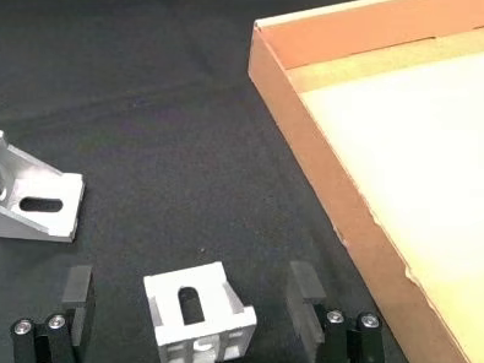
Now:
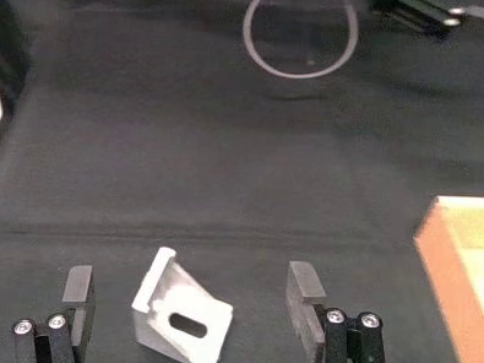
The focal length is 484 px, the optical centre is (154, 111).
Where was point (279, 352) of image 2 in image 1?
[137, 202]
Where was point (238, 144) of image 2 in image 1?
[68, 31]
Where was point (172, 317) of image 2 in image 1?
[23, 201]
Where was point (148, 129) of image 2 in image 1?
out of view
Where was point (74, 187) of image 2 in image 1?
out of view
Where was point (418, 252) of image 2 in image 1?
[251, 82]
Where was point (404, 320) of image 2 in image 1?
[247, 141]
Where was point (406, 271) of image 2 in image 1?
[243, 101]
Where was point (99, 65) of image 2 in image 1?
out of view
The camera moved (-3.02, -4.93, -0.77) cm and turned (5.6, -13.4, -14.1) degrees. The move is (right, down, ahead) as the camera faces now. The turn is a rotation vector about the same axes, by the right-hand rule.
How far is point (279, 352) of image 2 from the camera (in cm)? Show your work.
In image 1: (137, 202)
Lens distortion: small
Corrected for the turn = (137, 202) rotated by (-5.6, 13.4, 14.1) degrees = (223, 260)
Shift in y = 260 − 352 = -92 px
Pixels from centre = 260 − 111 = 149 px
Depth = (focal length × move down − pixels from centre × move ahead) / shift = (484 × (-4.93) − 149 × (-0.77)) / (-92) = (-2386.12 − (-114.73)) / (-92) = -2271.39 / (-92) = 24.7 cm
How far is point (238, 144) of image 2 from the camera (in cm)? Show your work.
In image 1: (68, 31)
Lens distortion: small
Corrected for the turn = (68, 31) rotated by (-5.6, 13.4, 14.1) degrees = (197, 75)
Shift in y = 75 − 144 = -69 px
Pixels from centre = 75 − 111 = -36 px
Depth = (focal length × move down − pixels from centre × move ahead) / shift = (484 × (-4.93) − (-36) × (-0.77)) / (-69) = (-2386.12 − 27.72) / (-69) = -2413.84 / (-69) = 35.0 cm
